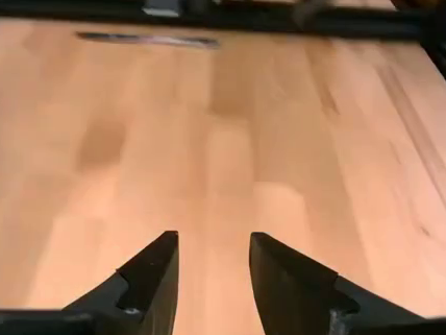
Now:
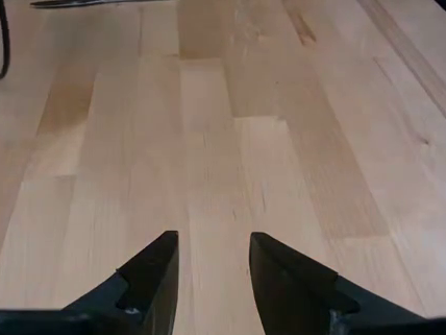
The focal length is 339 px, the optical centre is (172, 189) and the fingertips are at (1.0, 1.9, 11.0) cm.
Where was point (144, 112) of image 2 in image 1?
[172, 164]
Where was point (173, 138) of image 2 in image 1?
[197, 195]
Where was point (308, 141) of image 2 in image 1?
[322, 219]
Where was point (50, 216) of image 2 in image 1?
[79, 257]
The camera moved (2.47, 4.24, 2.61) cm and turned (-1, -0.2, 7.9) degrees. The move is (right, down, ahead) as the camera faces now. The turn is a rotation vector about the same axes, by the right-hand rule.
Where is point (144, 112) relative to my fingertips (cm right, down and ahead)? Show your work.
Same point in image 1: (172, 164)
Lens distortion: small
Without the rotation = (172, 164) rotated by (1, 0.2, -7.9) degrees = (169, 158)
Parallax in y = 158 - 112 = 46 px
Pixels from centre = 158 - 189 = -31 px
Depth = (focal length * move down - pixels from centre * move ahead) / parallax = (339 * 4.24 - (-31) * 2.61) / 46 = (1437.36 - (-80.91)) / 46 = 1518.27 / 46 = 33.0 cm
Right of the camera = (x - centre x) * depth / focal length = (144 - 172) * 33.0 / 339 = -2.7 cm
Down from the camera = (y - centre y) * depth / focal length = (112 - 189) * 33.0 / 339 = -7.5 cm
From the fingertips = (right, down, depth) - fingertips = (-2.7, -7.5, 33.0) - (1.0, 1.9, 11.0) = (-3.7, -9.4, 22.0) cm
Between the fingers? no
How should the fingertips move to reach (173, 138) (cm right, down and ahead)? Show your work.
Same point in image 1: (197, 195)
Lens distortion: small
Without the rotation = (197, 195) rotated by (1, 0.2, -7.9) degrees = (198, 186)
Parallax in y = 186 - 138 = 48 px
Pixels from centre = 186 - 189 = -3 px
Depth = (focal length * move down - pixels from centre * move ahead) / parallax = (339 * 4.24 - (-3) * 2.61) / 48 = (1437.36 - (-7.83)) / 48 = 1445.19 / 48 = 30.1 cm
Right of the camera = (x - centre x) * depth / focal length = (173 - 172) * 30.1 / 339 = 0.1 cm
Down from the camera = (y - centre y) * depth / focal length = (138 - 189) * 30.1 / 339 = -4.5 cm
From the fingertips = (right, down, depth) - fingertips = (0.1, -4.5, 30.1) - (1.0, 1.9, 11.0) = (-0.9, -6.4, 19.1) cm
Between the fingers? no
